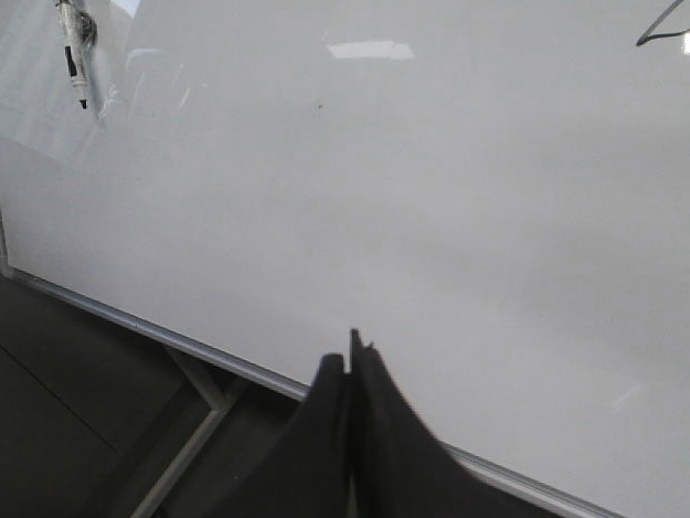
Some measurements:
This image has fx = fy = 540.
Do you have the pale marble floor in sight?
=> No.
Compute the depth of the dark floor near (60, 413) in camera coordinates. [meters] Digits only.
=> 1.026
